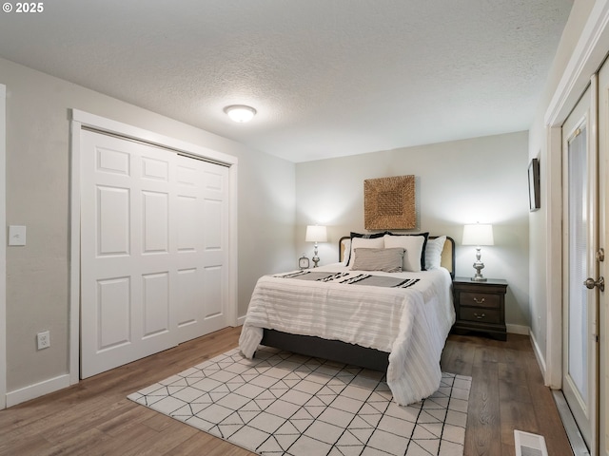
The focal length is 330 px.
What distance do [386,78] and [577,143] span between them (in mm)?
1340

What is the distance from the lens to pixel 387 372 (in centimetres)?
225

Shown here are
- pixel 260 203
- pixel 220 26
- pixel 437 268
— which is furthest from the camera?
pixel 260 203

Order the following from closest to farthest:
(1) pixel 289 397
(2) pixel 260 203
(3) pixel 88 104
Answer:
1. (1) pixel 289 397
2. (3) pixel 88 104
3. (2) pixel 260 203

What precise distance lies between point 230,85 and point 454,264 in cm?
334

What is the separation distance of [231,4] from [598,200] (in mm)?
2097

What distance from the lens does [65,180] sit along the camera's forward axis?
260 cm

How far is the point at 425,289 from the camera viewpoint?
274 cm

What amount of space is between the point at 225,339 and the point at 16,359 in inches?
71.6

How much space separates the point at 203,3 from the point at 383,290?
7.20 ft

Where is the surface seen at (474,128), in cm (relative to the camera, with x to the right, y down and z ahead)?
(197, -115, 379)

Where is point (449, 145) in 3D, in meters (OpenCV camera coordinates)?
(1.91, -1.09, 4.31)

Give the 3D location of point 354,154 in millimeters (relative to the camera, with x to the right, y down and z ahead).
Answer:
(761, -1124, 4977)

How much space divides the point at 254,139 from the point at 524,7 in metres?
3.04

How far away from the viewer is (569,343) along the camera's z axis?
2168mm

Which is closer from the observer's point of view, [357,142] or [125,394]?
[125,394]

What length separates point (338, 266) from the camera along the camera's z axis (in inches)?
169

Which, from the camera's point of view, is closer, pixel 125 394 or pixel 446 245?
pixel 125 394

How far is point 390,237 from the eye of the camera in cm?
414

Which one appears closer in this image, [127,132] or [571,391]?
[571,391]

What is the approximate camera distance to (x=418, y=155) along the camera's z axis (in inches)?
178

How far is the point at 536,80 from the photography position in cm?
260

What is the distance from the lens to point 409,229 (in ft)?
14.9
